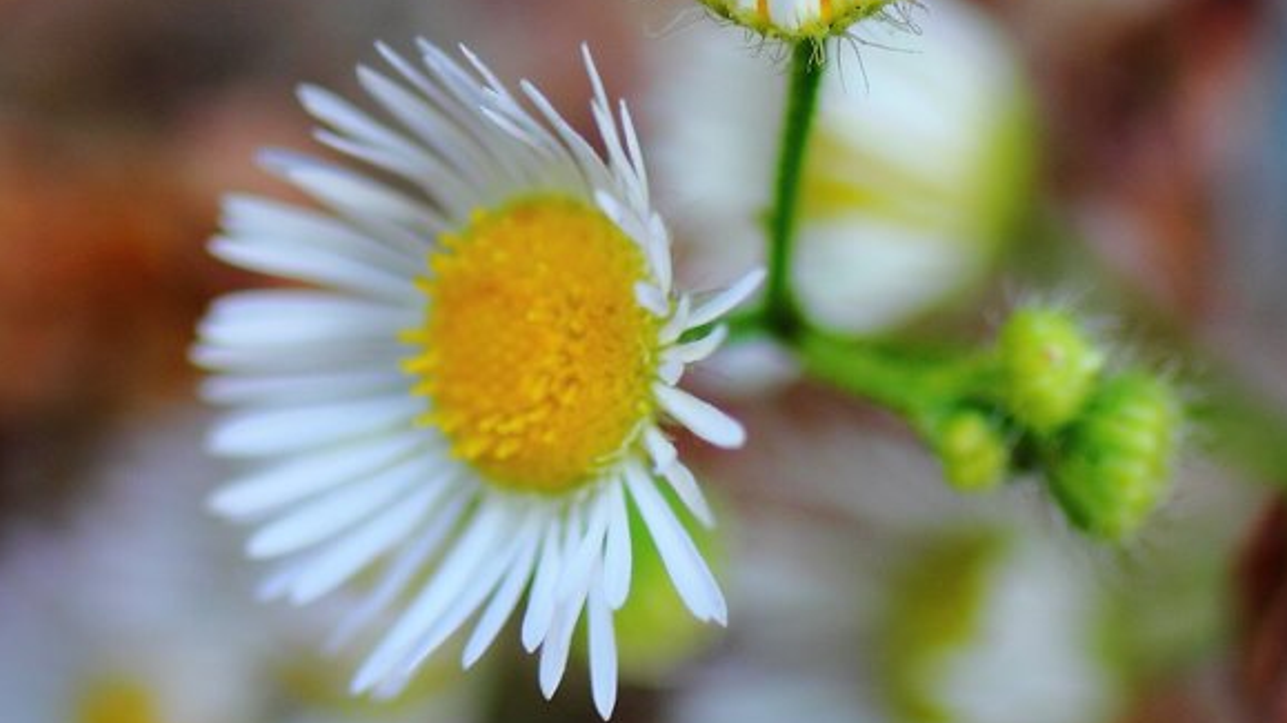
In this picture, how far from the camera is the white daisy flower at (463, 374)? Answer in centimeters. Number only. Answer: 8.3
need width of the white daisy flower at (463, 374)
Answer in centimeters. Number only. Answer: 1.6
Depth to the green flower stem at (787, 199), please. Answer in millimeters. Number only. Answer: 78
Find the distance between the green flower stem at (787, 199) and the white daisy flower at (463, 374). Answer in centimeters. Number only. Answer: 1.0
